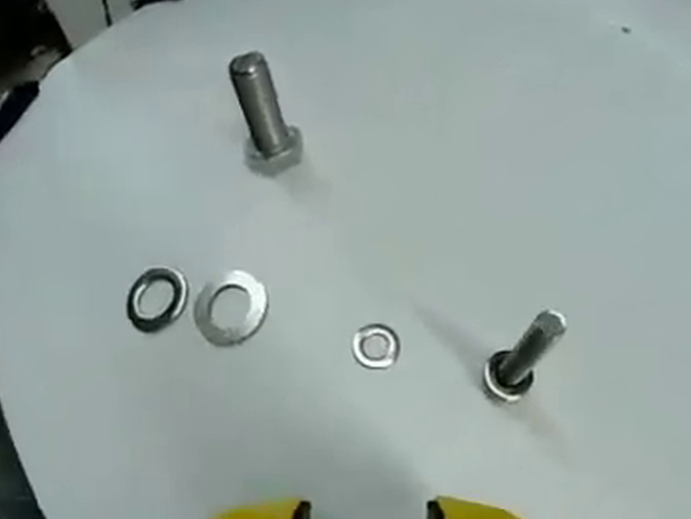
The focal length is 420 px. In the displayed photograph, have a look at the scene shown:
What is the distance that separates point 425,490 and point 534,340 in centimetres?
7.4

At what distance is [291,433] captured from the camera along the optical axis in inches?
6.15

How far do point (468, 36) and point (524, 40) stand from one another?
4.7cm

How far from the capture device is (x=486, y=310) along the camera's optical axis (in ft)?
0.571

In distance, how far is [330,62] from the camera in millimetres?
287

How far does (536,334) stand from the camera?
10.8 centimetres

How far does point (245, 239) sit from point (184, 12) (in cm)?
36.5

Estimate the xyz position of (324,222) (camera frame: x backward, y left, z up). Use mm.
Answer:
(-208, 10, 19)

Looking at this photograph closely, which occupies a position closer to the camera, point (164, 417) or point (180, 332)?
point (164, 417)

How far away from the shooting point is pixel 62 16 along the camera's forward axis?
4.842 feet

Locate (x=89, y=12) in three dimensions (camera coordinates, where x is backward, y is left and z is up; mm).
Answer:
(-1538, 1254, 1290)

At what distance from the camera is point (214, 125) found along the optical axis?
263mm

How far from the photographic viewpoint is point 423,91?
0.257m

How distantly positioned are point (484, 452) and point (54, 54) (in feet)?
12.800

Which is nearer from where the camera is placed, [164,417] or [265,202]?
[164,417]

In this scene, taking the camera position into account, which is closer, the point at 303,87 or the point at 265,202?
the point at 265,202

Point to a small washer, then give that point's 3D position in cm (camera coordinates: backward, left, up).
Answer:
(376, 342), at (-17.2, -1.3, -3.4)

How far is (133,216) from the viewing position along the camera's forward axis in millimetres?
230
